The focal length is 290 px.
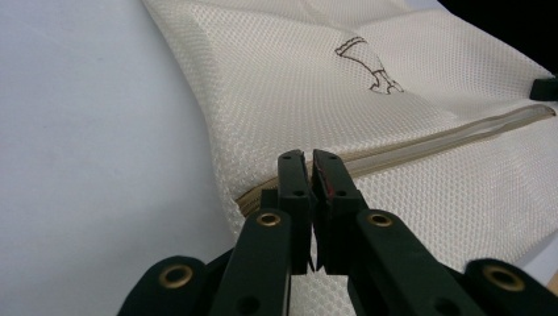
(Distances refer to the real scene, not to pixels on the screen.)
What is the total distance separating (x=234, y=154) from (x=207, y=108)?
0.138ft

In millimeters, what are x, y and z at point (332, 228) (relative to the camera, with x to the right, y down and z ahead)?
(15, 20, 80)

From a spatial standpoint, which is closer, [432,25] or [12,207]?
[12,207]

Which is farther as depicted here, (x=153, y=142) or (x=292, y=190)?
(x=153, y=142)

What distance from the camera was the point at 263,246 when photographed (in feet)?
0.209

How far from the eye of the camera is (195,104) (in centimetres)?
19.7

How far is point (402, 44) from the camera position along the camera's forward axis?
13.14 inches

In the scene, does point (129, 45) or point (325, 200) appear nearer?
point (325, 200)

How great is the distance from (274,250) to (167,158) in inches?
4.89

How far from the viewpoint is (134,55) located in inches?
7.91

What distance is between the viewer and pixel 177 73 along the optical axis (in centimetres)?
20.6

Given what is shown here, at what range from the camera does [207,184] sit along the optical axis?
6.57 inches

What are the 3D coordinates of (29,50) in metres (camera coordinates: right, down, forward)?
(-0.152, -0.066, 0.173)

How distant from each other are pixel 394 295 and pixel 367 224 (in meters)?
0.020

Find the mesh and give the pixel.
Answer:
(316, 84)

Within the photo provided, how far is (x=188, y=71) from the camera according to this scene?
0.197m

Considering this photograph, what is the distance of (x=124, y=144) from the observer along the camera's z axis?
0.532 feet

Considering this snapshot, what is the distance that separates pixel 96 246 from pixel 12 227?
0.034 meters
